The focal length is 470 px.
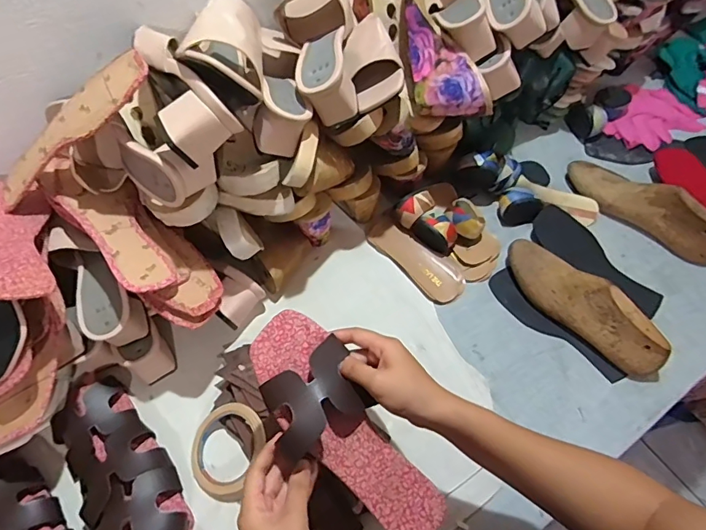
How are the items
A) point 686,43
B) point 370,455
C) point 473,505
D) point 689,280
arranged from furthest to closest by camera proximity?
1. point 686,43
2. point 689,280
3. point 473,505
4. point 370,455

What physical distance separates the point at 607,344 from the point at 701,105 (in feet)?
1.973

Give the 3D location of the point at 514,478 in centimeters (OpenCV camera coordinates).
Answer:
(14.0, 18.4, 40.4)

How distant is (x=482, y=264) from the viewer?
2.298 feet

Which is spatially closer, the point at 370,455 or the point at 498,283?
the point at 370,455

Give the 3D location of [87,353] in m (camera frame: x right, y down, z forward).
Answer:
(-0.323, 0.108, 0.577)

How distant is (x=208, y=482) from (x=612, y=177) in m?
0.730

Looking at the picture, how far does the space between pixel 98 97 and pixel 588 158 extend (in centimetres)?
75.5

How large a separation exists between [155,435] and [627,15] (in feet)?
3.043

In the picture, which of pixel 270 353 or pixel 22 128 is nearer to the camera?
pixel 270 353

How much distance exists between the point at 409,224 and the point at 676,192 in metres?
0.382

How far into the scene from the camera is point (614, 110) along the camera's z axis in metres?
0.832

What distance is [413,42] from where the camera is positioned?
626mm

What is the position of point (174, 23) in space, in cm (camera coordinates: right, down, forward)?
(-21.9, -29.6, 58.1)

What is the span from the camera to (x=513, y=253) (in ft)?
2.225

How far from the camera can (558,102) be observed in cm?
85.4

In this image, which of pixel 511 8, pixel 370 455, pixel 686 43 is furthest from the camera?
pixel 686 43

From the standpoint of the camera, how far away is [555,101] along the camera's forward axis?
32.33 inches

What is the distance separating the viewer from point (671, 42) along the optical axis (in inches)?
35.93

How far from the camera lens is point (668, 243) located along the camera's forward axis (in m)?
0.703

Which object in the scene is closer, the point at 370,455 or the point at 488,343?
the point at 370,455

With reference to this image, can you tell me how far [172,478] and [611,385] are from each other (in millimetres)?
547

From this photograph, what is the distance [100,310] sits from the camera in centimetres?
54.8
